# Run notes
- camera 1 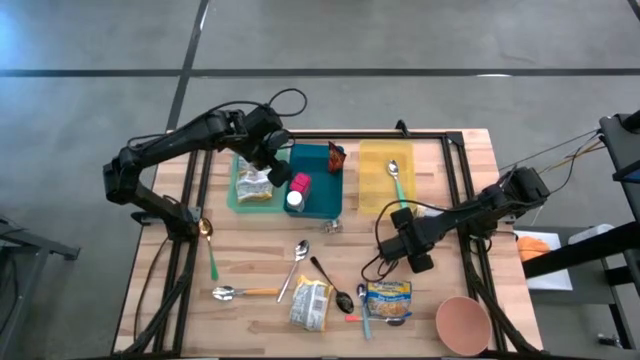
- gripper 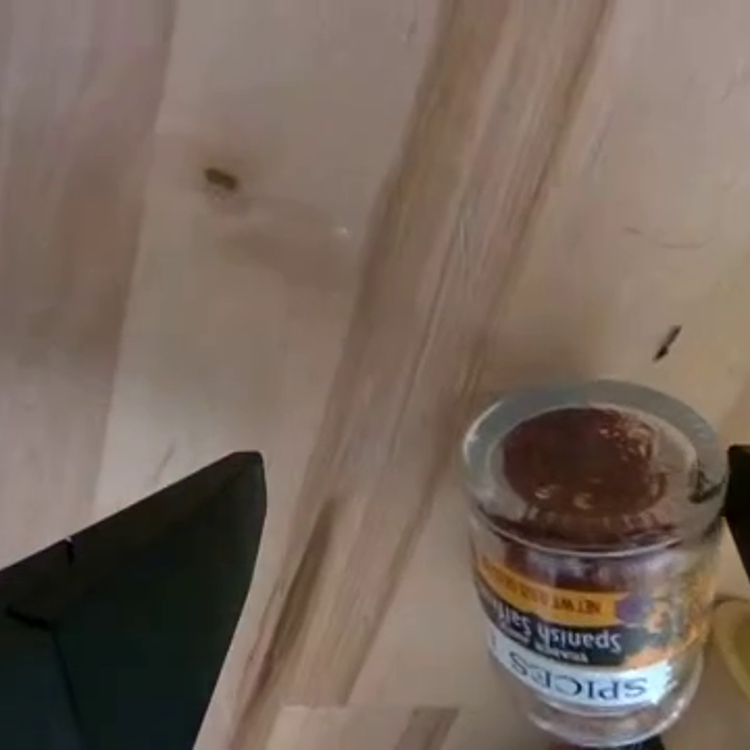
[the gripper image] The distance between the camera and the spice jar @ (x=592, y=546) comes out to 9.7 centimetres.
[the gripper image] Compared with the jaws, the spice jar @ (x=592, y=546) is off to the right.
